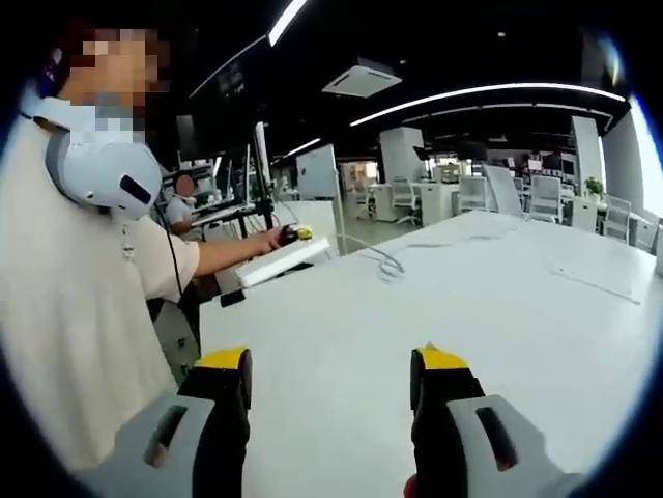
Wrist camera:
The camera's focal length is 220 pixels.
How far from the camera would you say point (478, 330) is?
0.212 metres
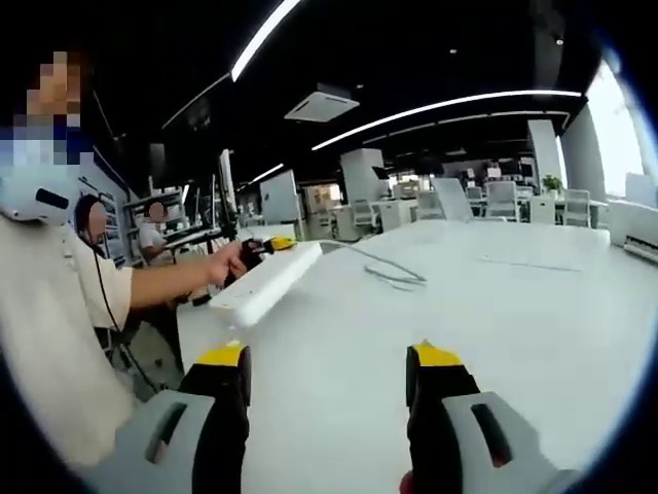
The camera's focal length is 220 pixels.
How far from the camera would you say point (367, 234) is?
4.283 metres
